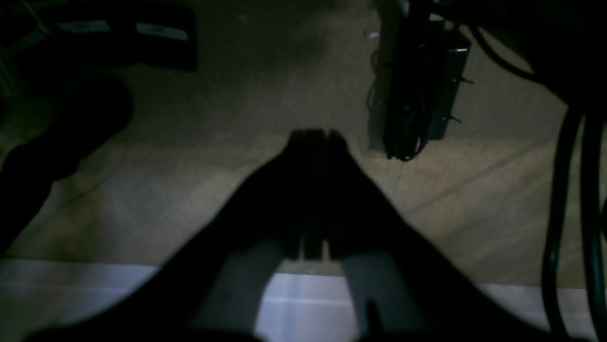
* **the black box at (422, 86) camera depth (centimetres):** 58.3
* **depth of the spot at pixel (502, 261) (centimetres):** 98.2
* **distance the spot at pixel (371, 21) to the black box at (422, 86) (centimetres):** 15.5
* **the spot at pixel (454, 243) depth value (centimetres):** 94.1
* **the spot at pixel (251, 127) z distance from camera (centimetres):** 72.2
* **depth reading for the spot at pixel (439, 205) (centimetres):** 84.2
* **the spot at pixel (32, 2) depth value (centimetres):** 54.2
